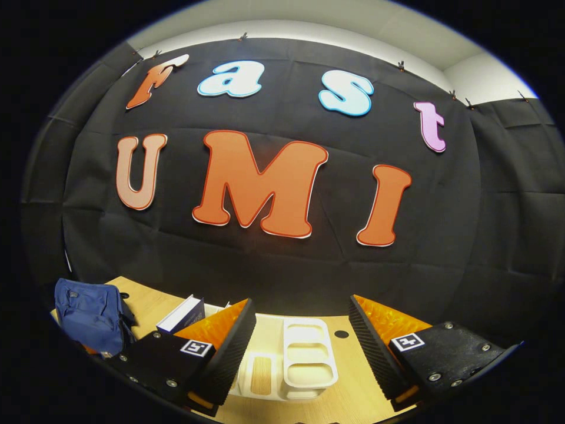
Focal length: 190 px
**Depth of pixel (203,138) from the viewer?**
20.0 inches.

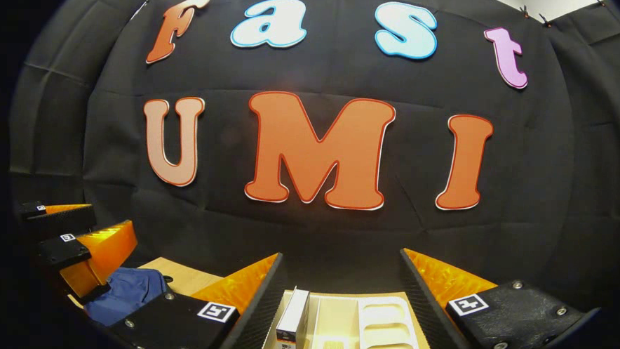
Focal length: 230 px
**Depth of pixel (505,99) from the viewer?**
18.5 inches.

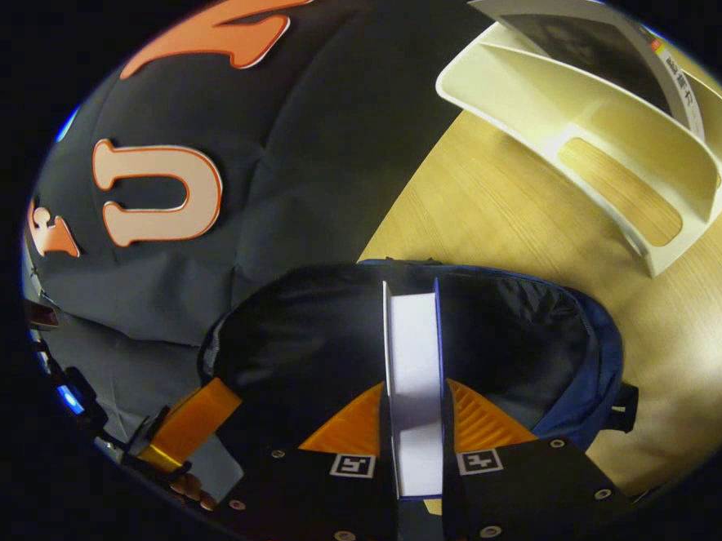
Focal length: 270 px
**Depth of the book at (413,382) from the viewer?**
5.1 inches.

